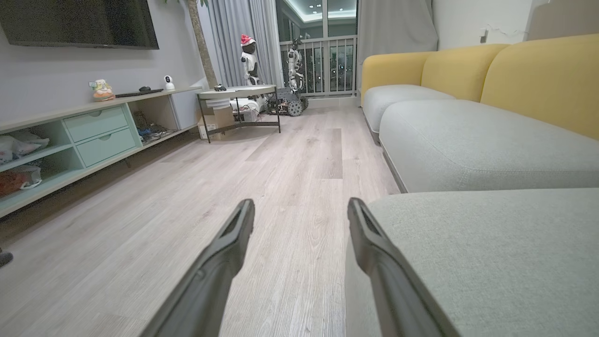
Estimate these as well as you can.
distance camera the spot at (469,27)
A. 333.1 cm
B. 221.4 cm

B.

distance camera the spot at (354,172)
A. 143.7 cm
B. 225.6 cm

A.

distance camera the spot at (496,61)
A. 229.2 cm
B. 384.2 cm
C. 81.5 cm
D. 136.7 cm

D.

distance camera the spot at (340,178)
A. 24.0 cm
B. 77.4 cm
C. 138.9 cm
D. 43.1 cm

C.

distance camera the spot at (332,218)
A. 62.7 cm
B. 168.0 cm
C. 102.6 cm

C.

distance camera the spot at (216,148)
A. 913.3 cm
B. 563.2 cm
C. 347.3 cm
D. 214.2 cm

D.

